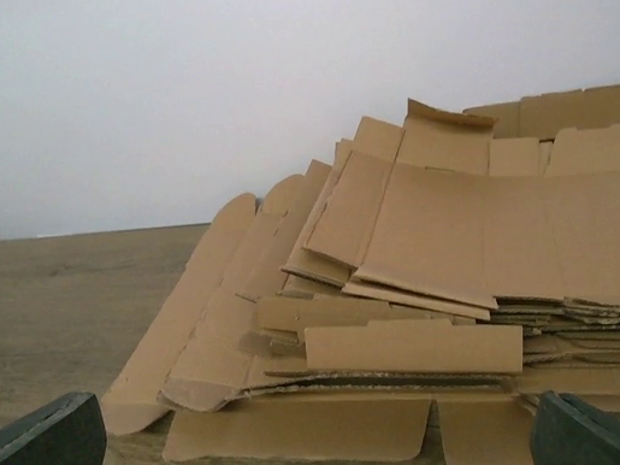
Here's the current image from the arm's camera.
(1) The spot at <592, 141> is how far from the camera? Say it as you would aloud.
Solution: Forty-three centimetres.
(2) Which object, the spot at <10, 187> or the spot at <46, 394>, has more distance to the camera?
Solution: The spot at <10, 187>.
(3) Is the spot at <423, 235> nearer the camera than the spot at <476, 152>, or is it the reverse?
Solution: The spot at <423, 235>.
